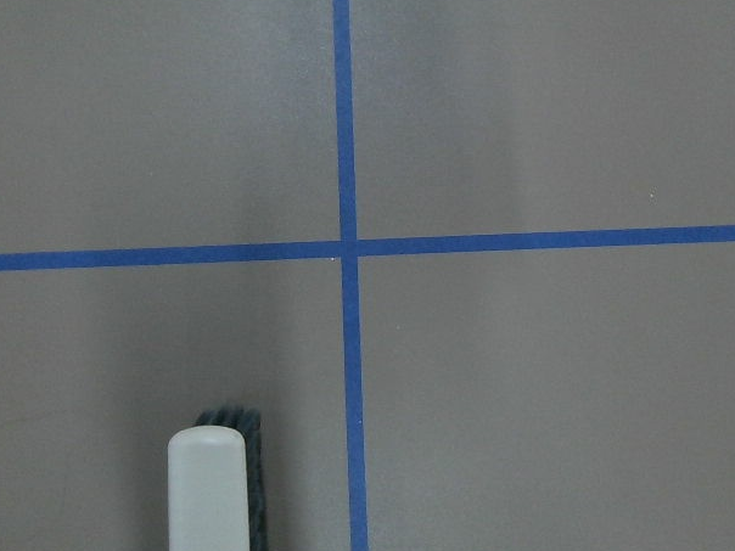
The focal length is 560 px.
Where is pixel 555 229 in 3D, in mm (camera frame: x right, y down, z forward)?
(114, -28, 339)

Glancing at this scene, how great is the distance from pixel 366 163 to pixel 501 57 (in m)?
0.106

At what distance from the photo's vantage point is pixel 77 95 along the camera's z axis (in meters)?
0.340

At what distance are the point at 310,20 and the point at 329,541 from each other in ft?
1.023

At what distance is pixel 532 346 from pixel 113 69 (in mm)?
302

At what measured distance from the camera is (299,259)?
337mm

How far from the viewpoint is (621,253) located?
0.339 meters

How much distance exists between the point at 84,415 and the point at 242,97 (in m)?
0.209

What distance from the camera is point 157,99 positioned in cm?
34.0

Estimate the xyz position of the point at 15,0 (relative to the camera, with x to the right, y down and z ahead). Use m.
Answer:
(-0.214, -0.167, 0.343)

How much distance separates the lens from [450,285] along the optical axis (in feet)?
1.105

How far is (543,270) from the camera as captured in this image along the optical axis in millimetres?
338

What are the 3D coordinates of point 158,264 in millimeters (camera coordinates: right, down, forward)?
(-123, -7, 335)

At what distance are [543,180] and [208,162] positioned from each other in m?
0.202

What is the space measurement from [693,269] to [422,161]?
177 millimetres

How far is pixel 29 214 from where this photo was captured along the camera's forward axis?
336mm

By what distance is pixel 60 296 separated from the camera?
334 mm

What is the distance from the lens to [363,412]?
332 millimetres
